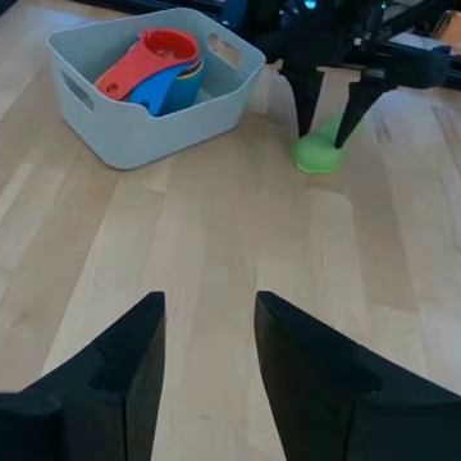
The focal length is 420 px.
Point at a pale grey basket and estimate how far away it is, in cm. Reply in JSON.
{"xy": [131, 136], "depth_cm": 38.2}
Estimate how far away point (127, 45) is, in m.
0.461
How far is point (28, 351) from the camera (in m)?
0.284
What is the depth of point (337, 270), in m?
0.371
